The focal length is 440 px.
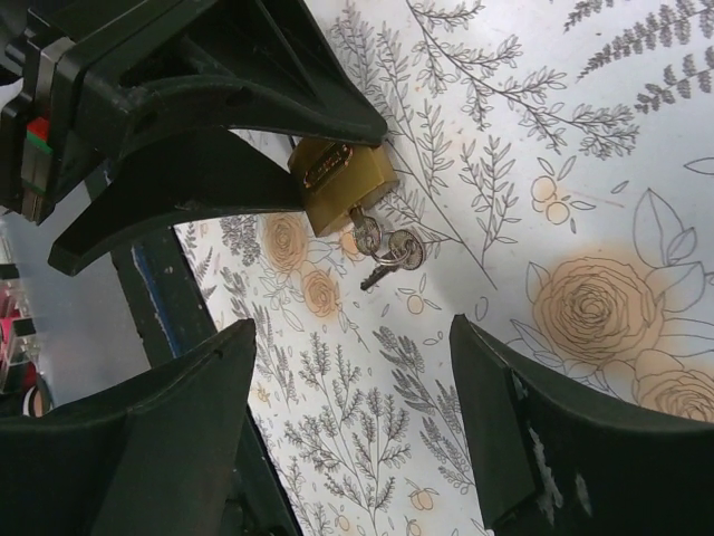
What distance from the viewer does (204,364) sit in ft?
0.332

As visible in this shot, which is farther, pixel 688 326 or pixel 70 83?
pixel 688 326

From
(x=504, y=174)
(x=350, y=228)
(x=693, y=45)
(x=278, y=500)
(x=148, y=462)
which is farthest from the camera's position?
(x=278, y=500)

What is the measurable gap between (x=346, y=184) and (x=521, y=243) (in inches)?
3.21

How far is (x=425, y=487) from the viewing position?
0.217 metres

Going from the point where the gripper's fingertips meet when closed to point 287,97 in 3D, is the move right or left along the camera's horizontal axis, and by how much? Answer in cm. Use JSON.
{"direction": "left", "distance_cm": 2.3}

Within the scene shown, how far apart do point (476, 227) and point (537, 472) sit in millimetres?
119

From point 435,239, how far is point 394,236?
0.89 inches

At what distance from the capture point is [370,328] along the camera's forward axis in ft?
0.749

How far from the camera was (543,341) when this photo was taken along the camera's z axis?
0.558 feet

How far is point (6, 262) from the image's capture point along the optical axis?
2.581ft

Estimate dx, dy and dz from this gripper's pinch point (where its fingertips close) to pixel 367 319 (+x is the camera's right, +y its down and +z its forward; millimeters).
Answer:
(7, 5, 80)

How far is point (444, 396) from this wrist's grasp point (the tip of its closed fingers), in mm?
79

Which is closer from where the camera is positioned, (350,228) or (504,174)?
(504,174)

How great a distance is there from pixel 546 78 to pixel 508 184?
4.0cm

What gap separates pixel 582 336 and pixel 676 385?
0.103 feet

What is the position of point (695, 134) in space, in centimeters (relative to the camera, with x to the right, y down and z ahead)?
(10.3, -4.2, 13.3)

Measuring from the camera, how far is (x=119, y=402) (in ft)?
0.257

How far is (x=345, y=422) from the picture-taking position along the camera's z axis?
24.9 cm

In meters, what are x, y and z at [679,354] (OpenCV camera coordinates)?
(0.105, 0.027, 0.142)

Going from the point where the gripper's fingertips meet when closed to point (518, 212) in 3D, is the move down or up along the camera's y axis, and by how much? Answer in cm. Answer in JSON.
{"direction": "up", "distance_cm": 4.3}

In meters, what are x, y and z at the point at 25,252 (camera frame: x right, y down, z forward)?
(-0.536, -0.032, 0.698)

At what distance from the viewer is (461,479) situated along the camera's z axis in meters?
0.202

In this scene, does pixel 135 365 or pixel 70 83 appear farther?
pixel 135 365

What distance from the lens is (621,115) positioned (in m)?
0.144

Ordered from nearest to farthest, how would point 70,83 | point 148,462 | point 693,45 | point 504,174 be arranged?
point 148,462 < point 70,83 < point 693,45 < point 504,174

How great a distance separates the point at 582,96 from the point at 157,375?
0.520ft
